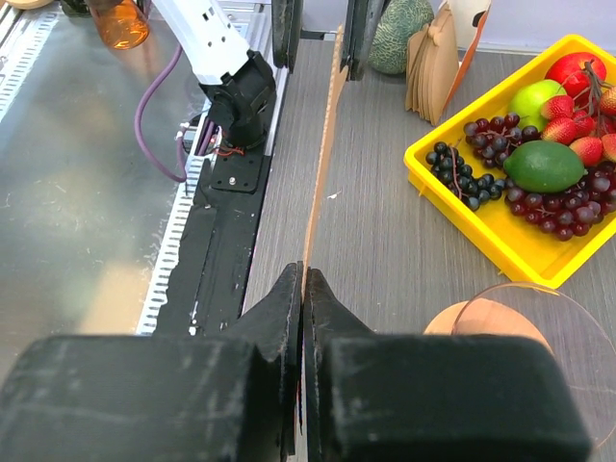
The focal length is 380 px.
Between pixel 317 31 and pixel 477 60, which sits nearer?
pixel 477 60

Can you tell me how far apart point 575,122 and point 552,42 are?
0.29 m

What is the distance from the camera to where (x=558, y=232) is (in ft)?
1.57

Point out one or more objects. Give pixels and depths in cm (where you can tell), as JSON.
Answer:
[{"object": "coffee filter", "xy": [322, 164]}, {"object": "yellow fruit tray", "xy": [462, 226], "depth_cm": 50.2}]

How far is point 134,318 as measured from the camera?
0.49m

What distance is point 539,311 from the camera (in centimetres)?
27.9

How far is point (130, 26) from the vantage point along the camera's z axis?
65.9 cm

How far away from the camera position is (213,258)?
0.52 metres

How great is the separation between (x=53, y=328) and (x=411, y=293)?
0.47m

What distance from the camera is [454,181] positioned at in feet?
1.63

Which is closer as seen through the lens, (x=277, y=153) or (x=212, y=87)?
(x=212, y=87)

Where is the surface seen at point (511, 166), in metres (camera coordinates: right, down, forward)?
(0.261, -0.082, 0.484)

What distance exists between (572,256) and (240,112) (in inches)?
17.67

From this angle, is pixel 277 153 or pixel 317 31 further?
pixel 317 31

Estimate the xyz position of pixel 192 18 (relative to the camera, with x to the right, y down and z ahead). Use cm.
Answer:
(-12.5, -22.5, 39.7)

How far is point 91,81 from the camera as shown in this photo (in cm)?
65.3

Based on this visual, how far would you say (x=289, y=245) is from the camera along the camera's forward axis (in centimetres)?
52.1

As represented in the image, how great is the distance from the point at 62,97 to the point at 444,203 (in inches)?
25.58
